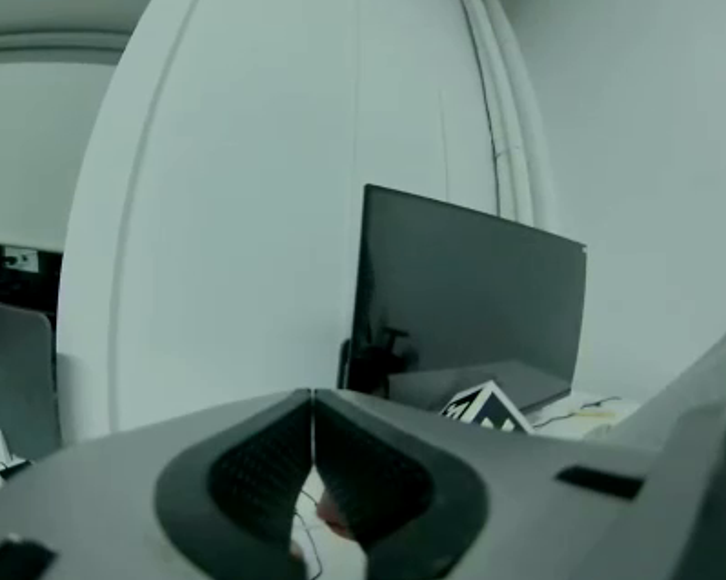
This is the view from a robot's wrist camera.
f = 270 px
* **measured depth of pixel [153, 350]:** 387 millimeters
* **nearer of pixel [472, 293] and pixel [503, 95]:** Pixel [472, 293]
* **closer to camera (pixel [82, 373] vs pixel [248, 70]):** Pixel [82, 373]
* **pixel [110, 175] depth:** 313 millimeters
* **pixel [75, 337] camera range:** 296 millimeters
